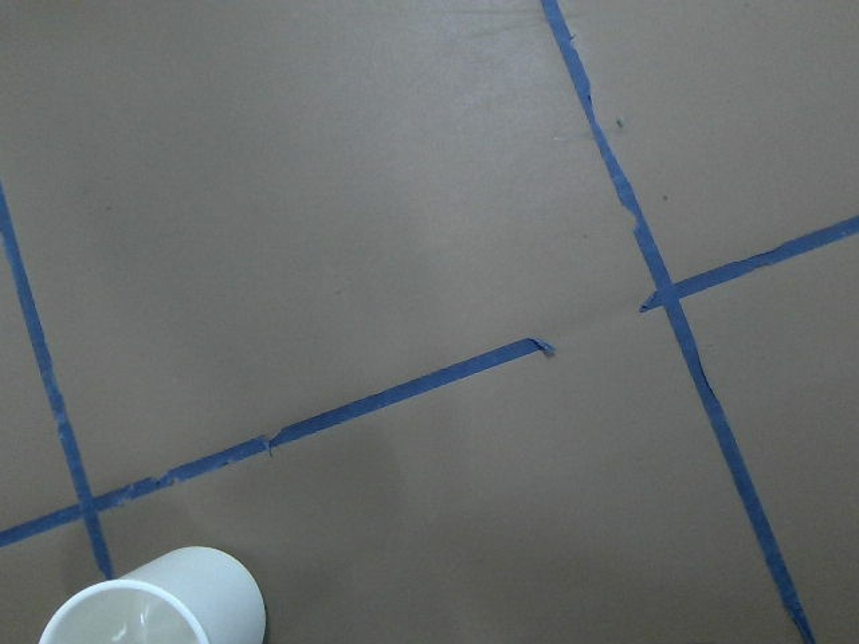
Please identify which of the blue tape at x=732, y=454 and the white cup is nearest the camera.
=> The white cup.
